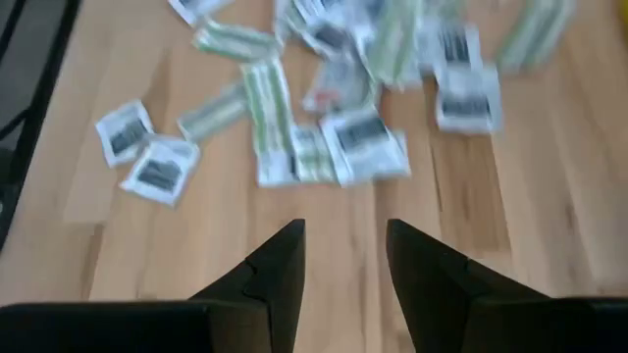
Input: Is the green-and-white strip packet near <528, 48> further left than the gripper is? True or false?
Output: False
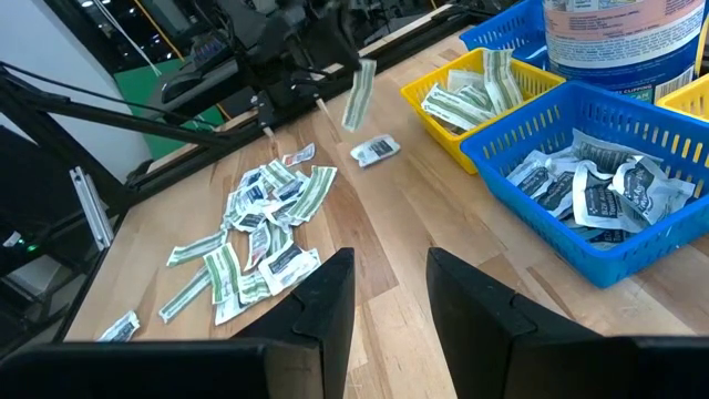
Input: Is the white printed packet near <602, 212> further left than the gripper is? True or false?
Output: False
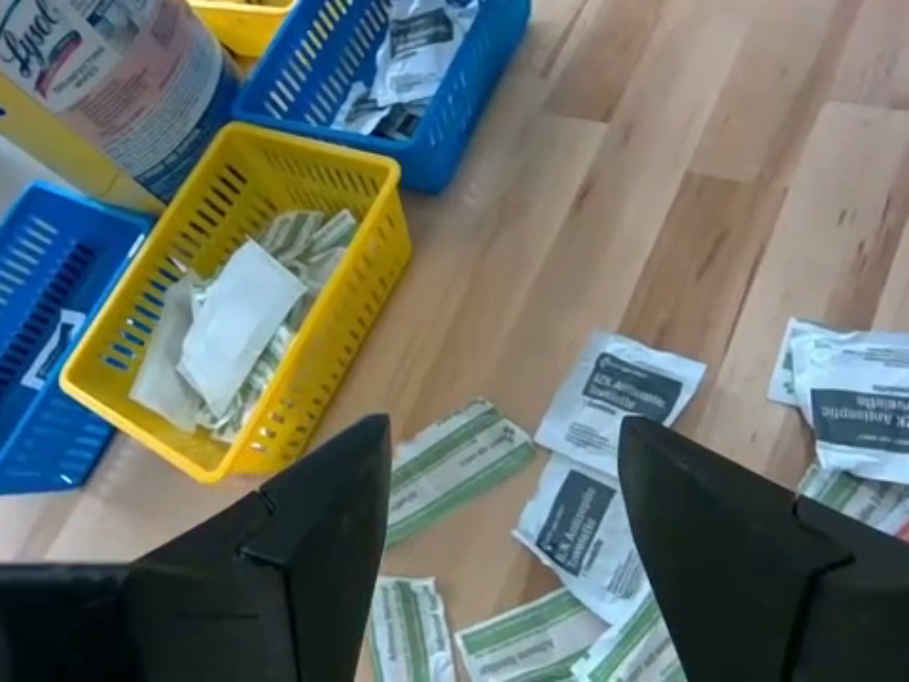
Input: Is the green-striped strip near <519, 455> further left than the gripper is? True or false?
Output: False
